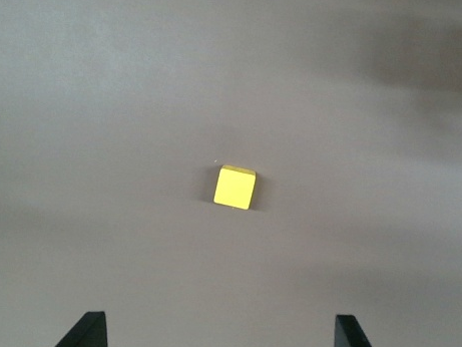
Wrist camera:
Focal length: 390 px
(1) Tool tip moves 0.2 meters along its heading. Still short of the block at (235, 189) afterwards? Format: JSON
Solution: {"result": true}
